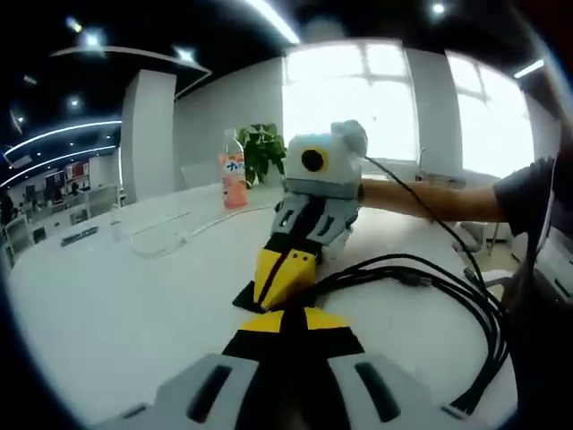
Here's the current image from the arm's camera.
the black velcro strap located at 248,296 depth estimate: 15.3 centimeters
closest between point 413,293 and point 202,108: point 413,293
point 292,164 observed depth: 19.0 centimeters
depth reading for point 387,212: 40.1 centimeters
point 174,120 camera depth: 306.1 centimeters
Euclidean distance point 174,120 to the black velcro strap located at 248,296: 442.1 centimeters
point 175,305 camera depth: 13.5 centimeters
